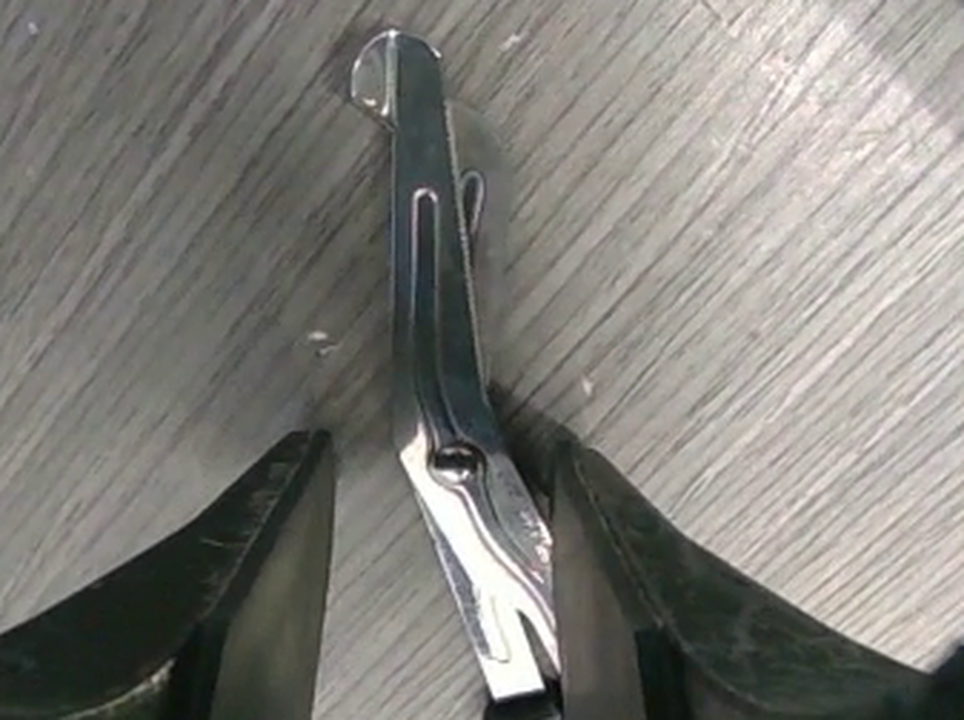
**Question:** How far is the scissors from me, looking through this camera?
[A] 7.2cm
[B] 15.2cm
**Answer:** [B] 15.2cm

**Question:** How far left/right must the TCP travel to sit in line with the scissors?
**Answer:** 0.7cm to the right.

